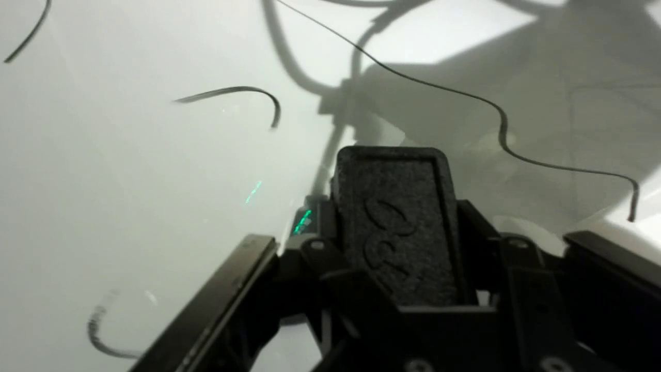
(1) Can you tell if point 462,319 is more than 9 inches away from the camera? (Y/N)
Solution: N
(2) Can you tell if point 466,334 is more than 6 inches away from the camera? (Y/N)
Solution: N
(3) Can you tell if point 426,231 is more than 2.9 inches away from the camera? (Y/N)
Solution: Y
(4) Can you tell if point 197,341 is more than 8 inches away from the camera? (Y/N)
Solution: N
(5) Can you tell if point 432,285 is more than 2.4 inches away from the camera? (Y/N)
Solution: Y
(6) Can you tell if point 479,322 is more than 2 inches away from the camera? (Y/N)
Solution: Y
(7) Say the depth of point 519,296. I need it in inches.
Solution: 3.6
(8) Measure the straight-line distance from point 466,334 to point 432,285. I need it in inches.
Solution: 2.0
